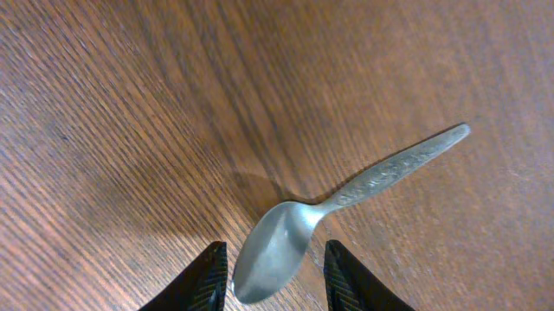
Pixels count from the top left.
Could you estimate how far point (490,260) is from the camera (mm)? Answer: Somewhere near 154 mm.
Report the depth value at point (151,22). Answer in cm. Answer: I'd estimate 9.4 cm.
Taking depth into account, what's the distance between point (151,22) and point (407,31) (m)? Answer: approx 0.107 m
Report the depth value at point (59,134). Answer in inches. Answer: Depth: 3.5 in.
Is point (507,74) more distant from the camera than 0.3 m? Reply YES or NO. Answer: NO
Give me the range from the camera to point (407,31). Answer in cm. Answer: Looks like 12.6 cm.
